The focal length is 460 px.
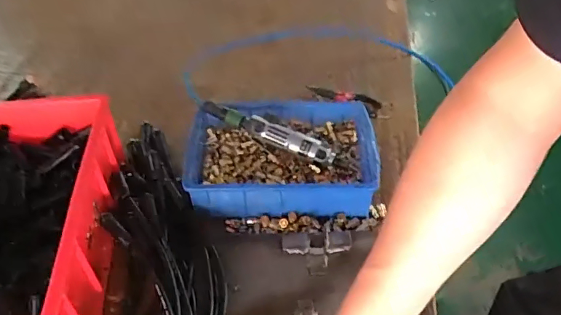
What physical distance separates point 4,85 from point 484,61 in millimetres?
988

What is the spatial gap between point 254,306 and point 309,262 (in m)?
0.10

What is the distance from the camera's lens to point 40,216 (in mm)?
664

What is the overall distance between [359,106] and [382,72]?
28.0 cm

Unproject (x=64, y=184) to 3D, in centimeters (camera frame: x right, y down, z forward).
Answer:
(-33.0, 4.1, 71.0)

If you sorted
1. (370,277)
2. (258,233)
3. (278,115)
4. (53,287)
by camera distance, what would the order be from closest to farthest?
1. (370,277)
2. (53,287)
3. (258,233)
4. (278,115)

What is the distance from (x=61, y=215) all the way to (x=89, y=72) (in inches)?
28.20

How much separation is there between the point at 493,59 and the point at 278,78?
680 mm

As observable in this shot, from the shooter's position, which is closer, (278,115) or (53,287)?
(53,287)

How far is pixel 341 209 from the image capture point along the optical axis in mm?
715

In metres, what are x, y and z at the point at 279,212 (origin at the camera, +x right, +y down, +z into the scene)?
(-0.001, 0.085, 0.718)

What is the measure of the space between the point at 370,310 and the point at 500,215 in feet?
0.45

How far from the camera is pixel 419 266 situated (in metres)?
0.39

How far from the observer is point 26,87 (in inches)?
39.88

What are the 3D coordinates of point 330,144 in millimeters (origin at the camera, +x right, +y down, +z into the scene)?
(87, -23, 805)

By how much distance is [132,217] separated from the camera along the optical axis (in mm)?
677

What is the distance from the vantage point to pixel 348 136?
2.620ft

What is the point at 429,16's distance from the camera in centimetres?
267.3

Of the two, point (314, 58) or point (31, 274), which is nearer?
point (31, 274)

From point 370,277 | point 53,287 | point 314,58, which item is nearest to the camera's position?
point 370,277

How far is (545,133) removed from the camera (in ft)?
1.21

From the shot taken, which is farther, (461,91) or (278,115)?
(278,115)

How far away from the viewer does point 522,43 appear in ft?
1.14
